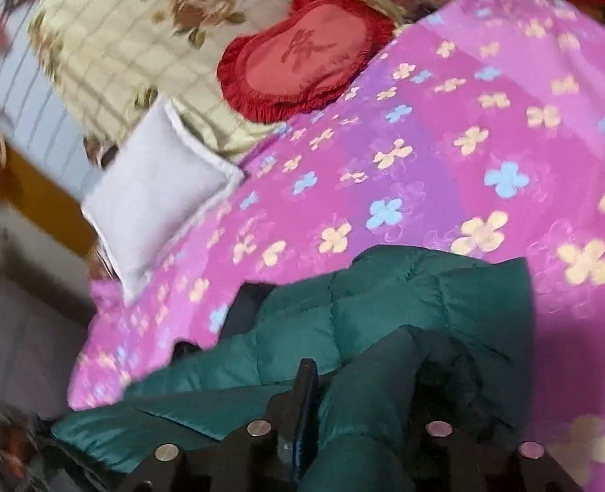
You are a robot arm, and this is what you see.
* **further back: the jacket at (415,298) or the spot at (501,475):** jacket at (415,298)
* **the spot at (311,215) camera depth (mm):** 348
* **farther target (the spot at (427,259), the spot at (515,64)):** spot at (515,64)
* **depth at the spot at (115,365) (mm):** 560
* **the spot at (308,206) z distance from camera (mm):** 364
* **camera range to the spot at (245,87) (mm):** 743
